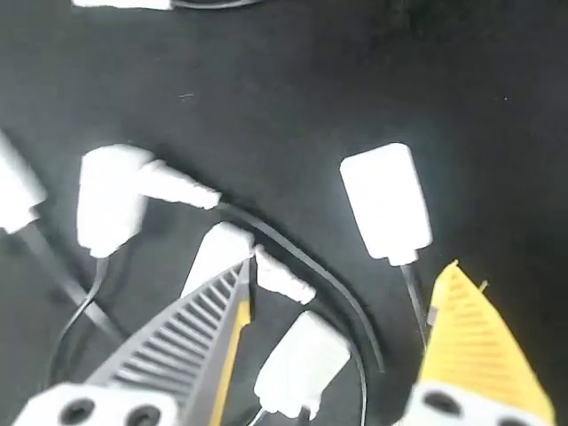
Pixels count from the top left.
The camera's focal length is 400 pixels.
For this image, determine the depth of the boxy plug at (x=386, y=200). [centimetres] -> Approx. 18.9 centimetres
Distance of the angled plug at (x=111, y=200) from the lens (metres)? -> Approx. 0.215 metres
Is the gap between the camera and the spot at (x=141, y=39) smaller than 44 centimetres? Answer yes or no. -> Yes
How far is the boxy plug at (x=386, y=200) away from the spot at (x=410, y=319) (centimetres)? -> Approx. 7.2 centimetres
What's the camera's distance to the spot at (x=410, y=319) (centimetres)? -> Approx. 21.5 centimetres
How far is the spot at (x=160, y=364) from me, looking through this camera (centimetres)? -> Approx. 8.5 centimetres
